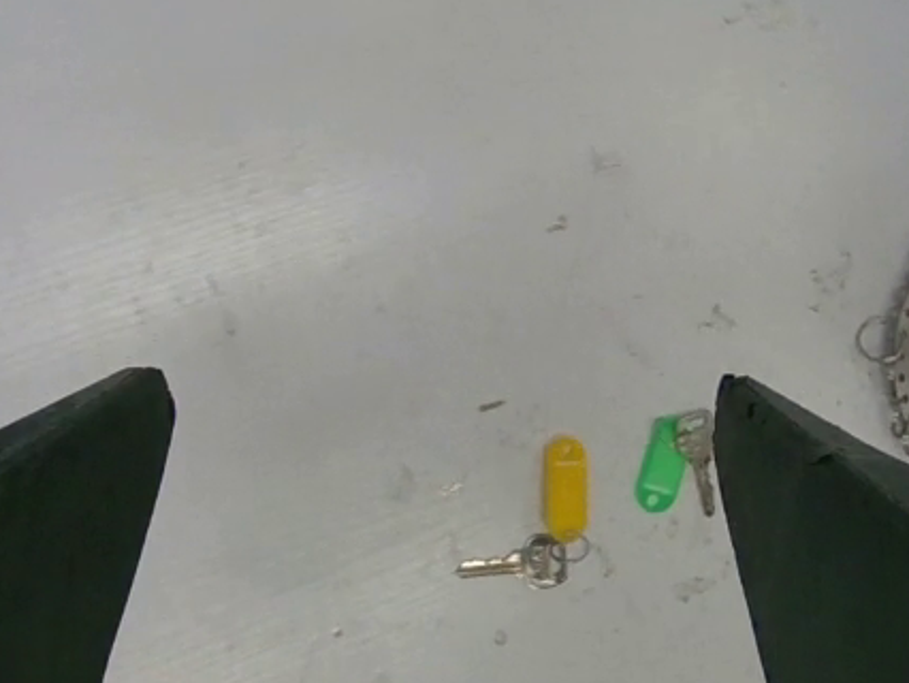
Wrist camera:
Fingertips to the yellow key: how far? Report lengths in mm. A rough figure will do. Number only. 304
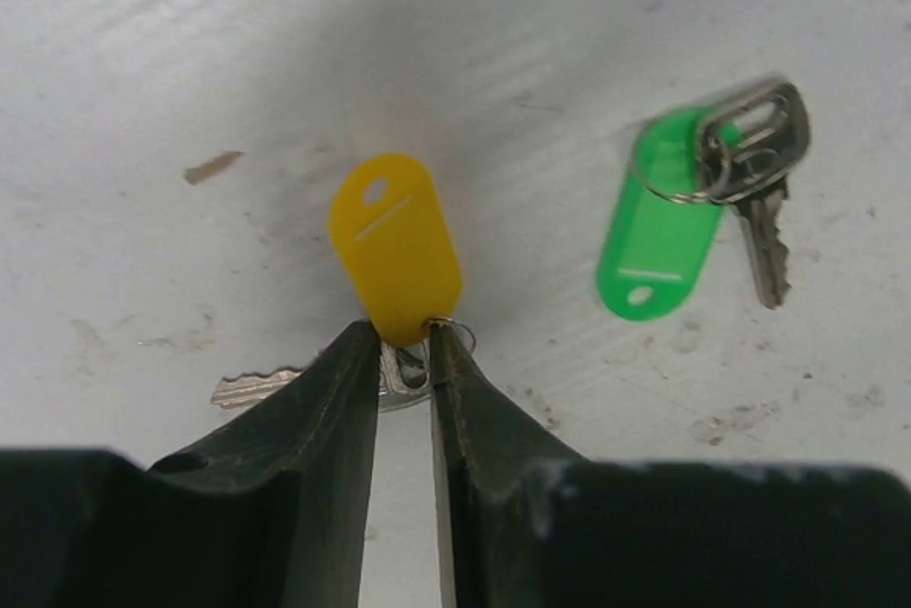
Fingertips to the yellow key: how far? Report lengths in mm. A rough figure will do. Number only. 33
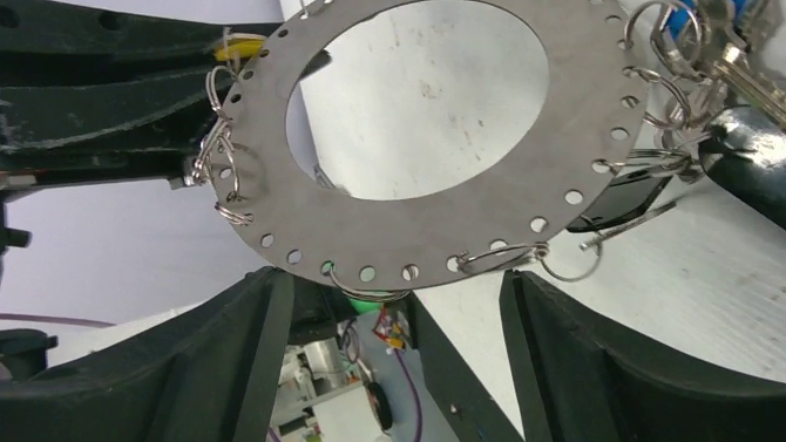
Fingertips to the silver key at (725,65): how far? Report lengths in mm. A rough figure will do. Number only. 102
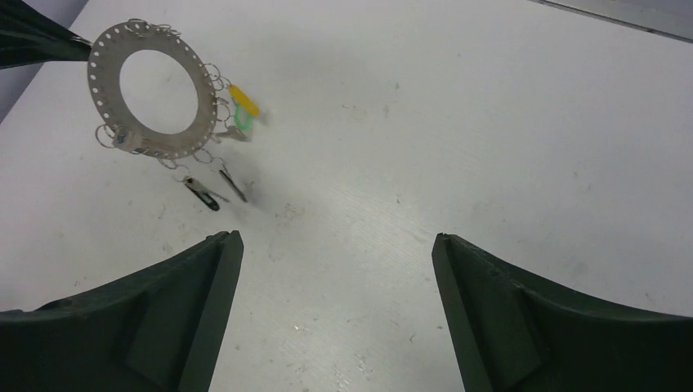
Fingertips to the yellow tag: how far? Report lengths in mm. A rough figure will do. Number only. 367
